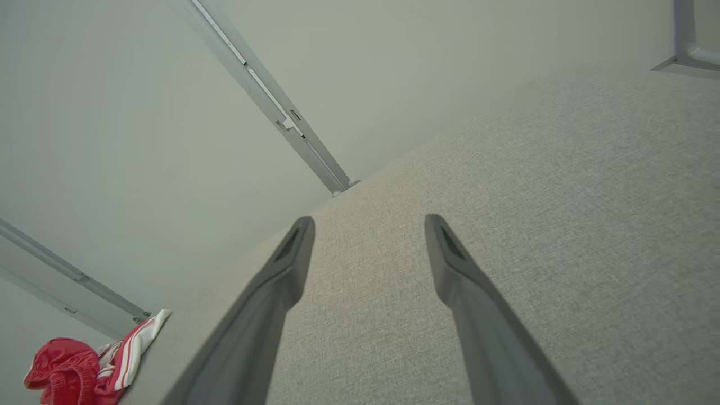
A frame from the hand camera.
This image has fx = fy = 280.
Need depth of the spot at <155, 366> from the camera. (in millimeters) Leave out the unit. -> 423
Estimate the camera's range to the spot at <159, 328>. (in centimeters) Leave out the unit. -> 51.7
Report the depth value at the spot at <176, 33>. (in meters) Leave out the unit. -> 0.631
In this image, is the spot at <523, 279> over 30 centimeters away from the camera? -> no
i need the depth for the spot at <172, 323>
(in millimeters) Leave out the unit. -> 505
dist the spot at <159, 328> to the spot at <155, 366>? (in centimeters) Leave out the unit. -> 11.4
